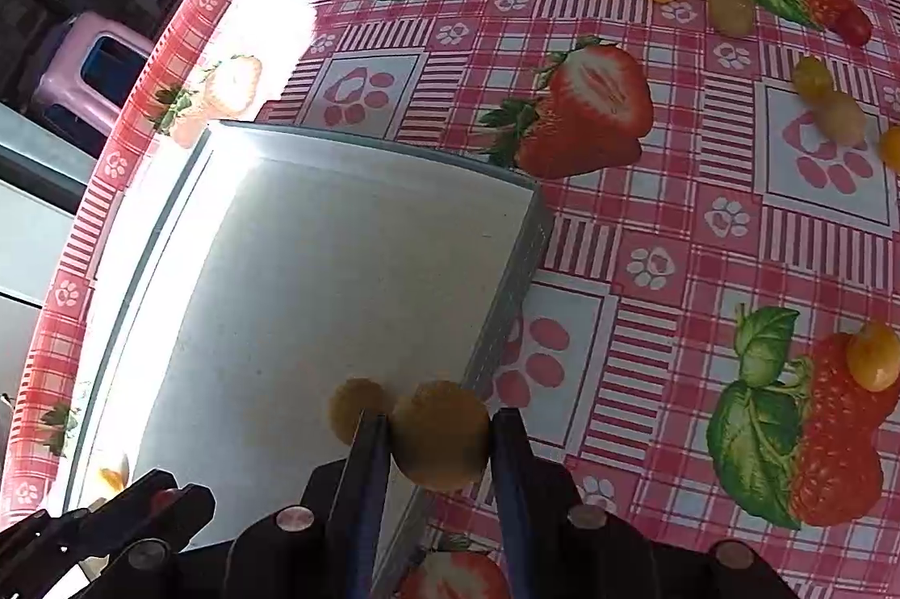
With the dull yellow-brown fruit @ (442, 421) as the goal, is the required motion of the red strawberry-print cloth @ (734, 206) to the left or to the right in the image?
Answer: left
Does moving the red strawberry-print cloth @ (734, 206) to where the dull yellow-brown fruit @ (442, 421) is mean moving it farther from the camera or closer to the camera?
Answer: closer
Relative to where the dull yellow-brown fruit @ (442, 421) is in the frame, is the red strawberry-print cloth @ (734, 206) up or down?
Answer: up
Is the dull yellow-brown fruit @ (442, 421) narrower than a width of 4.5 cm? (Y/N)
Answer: Y.
